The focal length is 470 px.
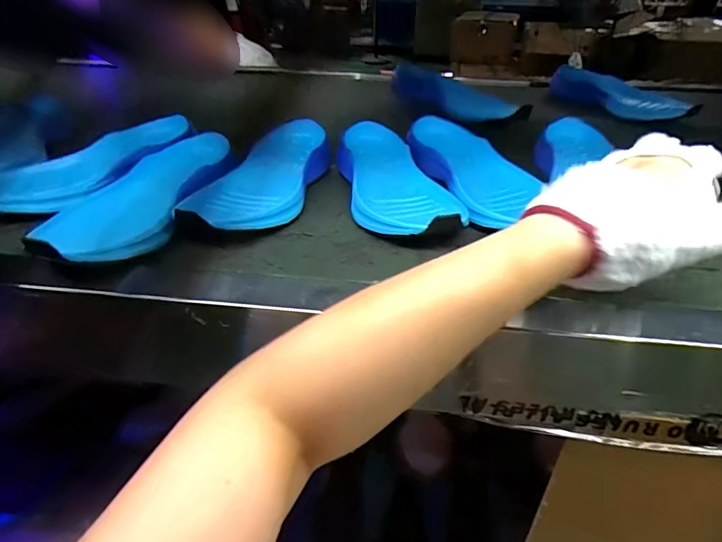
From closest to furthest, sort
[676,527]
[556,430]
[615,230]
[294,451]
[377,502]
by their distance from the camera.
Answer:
1. [294,451]
2. [615,230]
3. [556,430]
4. [676,527]
5. [377,502]

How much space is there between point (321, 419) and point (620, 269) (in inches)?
7.40

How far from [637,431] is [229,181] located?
442 millimetres

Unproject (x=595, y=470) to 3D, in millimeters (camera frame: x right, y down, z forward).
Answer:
(201, 171, 403)

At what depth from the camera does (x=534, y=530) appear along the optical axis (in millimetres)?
447

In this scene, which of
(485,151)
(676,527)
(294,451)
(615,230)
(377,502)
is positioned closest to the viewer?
(294,451)

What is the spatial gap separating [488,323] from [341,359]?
8.8 centimetres

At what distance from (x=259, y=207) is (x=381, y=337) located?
256 mm

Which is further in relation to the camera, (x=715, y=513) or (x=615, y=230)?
(x=715, y=513)

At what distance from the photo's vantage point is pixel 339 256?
41.4 centimetres

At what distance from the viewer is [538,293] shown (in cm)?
27.0

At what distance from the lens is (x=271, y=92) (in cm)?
139.8

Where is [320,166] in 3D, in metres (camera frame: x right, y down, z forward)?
(-0.048, -0.125, 0.562)

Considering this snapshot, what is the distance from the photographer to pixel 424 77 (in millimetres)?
780

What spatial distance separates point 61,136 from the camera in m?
0.664

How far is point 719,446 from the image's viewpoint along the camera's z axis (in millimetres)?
362

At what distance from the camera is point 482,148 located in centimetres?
54.5

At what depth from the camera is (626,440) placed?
37.2cm

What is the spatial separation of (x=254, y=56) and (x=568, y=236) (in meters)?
1.320

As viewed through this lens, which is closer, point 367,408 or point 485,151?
point 367,408

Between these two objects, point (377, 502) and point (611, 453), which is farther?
point (377, 502)

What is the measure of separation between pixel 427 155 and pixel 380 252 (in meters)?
0.169

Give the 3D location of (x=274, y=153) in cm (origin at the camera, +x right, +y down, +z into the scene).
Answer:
(-10.3, -13.9, 55.7)
